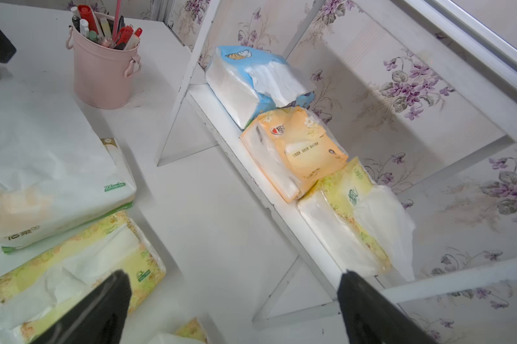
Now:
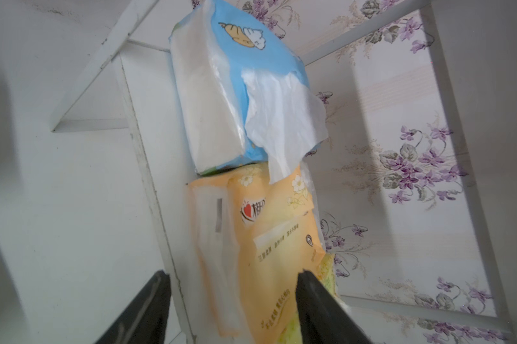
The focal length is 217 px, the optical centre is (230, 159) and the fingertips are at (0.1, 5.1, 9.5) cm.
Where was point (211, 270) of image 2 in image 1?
[266, 166]
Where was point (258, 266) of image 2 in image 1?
[293, 158]
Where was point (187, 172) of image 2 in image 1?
[237, 132]
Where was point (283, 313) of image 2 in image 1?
[318, 176]
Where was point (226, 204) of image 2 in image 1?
[260, 126]
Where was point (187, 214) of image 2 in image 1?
[245, 150]
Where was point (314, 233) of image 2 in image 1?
[335, 147]
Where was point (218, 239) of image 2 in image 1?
[263, 145]
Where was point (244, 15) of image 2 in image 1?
[236, 47]
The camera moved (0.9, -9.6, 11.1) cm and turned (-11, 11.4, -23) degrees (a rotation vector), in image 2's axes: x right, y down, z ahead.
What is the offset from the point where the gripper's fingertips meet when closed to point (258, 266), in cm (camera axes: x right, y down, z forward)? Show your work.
Match in image 1: (293, 158)
Lens distortion: small
With the camera's turn undone = (293, 158) rotated by (11, -11.4, 23) degrees = (253, 133)
Shift in y = 133 - 266 = -133 px
Pixels from centre = 133 - 159 = -26 px
Depth = (focal length × move down - pixels from centre × move ahead) / shift = (217 × (-9.6) - (-26) × 11.1) / (-133) = (-2083.2 - (-288.6)) / (-133) = -1794.6 / (-133) = 13.5 cm
Right of the camera ≈ 1.8 cm
Down from the camera ≈ 6.2 cm
Offset = (right, down, depth) - fingertips = (1.8, 6.2, 13.5) - (0.1, 5.1, 9.5) = (1.7, 1.1, 4.0) cm
Between the fingers? no
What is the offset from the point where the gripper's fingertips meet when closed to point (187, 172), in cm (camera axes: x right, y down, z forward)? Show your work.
Match in image 1: (237, 132)
Lens distortion: small
With the camera's turn undone = (237, 132) rotated by (11, -11.4, 23) degrees = (213, 85)
Shift in y = 85 - 172 = -87 px
Pixels from centre = 85 - 159 = -74 px
Depth = (focal length × move down - pixels from centre × move ahead) / shift = (217 × (-9.6) - (-74) × 11.1) / (-87) = (-2083.2 - (-821.4)) / (-87) = -1261.8 / (-87) = 14.5 cm
Right of the camera = (x - centre x) × depth / focal length = (187 - 230) × 14.5 / 217 = -2.9 cm
Down from the camera = (y - centre y) × depth / focal length = (172 - 159) × 14.5 / 217 = 0.9 cm
Offset = (right, down, depth) - fingertips = (-2.9, 0.9, 14.5) - (0.1, 5.1, 9.5) = (-3.0, -4.2, 5.0) cm
Between the fingers? no
